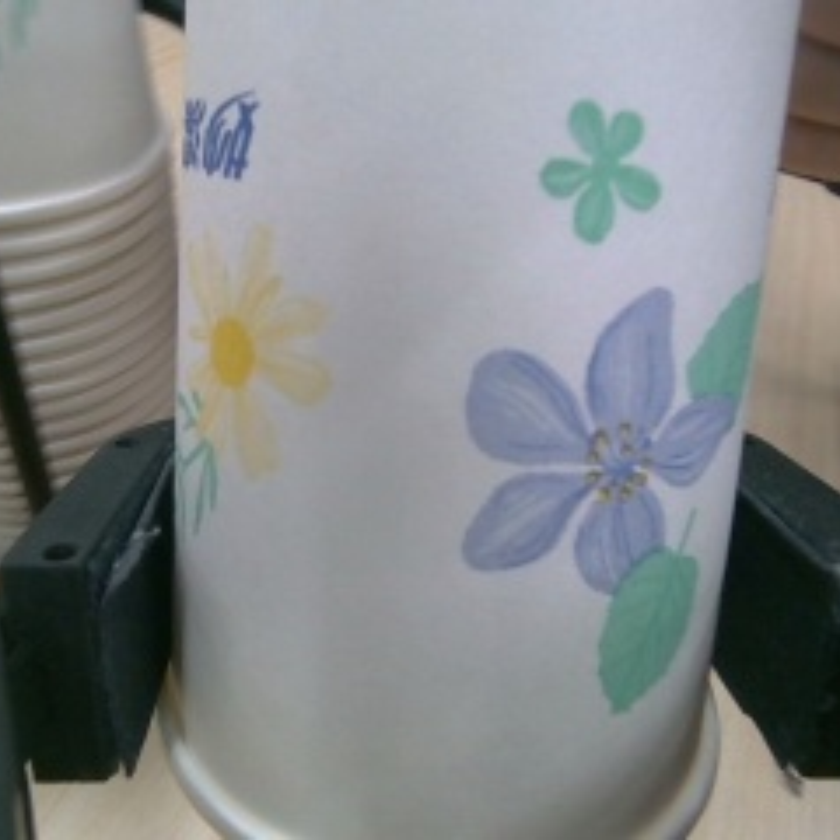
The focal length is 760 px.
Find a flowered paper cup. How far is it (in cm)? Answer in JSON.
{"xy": [481, 169], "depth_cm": 4.8}
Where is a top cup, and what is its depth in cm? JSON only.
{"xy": [5, 82], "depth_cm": 11.4}
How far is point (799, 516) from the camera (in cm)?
6.6
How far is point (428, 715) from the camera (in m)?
0.057
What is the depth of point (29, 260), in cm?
13.0
